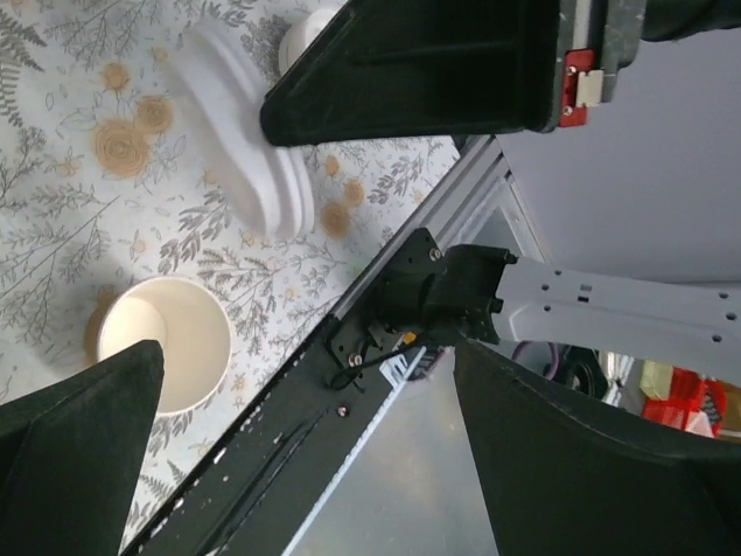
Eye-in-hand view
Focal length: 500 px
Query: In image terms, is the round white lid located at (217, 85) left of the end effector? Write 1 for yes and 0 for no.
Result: 1
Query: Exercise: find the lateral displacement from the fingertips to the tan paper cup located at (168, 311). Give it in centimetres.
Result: left 11.2 centimetres
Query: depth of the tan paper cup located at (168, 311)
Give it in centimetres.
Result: 38.6 centimetres
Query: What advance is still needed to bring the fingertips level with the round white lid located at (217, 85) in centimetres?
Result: 7.1 centimetres
